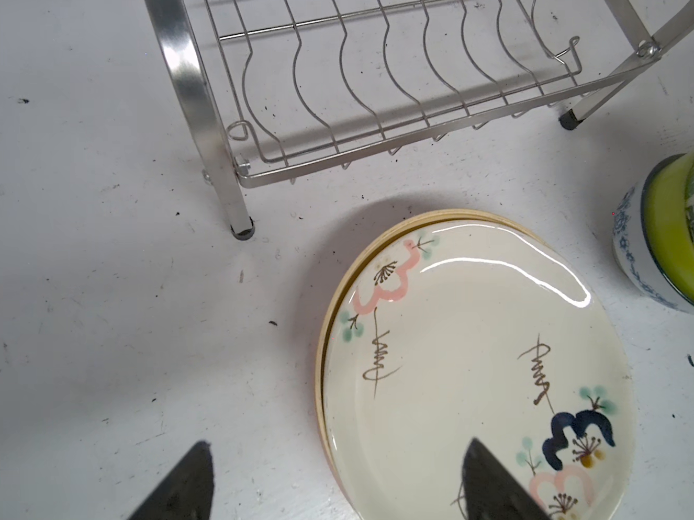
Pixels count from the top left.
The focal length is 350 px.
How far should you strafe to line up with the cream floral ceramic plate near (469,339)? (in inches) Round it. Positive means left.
-4
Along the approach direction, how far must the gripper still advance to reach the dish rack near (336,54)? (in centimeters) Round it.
28
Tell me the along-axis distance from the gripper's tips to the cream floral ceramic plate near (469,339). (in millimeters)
124
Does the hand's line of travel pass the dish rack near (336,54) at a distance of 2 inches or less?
no
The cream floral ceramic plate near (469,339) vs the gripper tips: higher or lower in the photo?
higher
